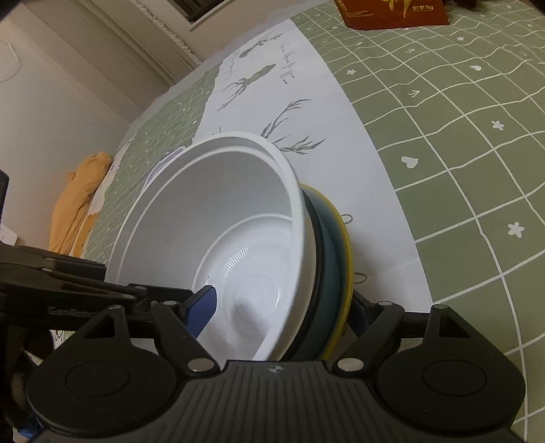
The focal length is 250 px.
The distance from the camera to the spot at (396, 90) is 24 centimetres.
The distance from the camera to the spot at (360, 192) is 21 centimetres.
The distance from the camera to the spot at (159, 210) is 16 centimetres.
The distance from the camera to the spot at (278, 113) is 35 centimetres.
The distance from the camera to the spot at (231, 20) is 152 centimetres.
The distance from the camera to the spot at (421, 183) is 18 centimetres.
